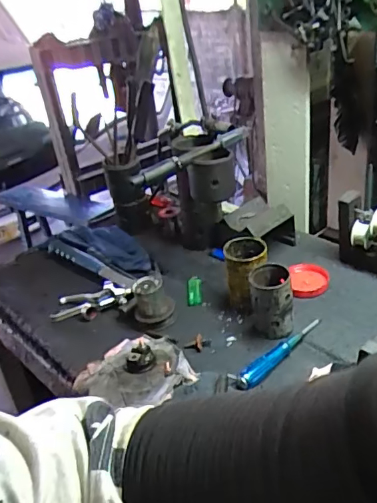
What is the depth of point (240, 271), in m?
0.82
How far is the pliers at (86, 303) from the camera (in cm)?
93.7
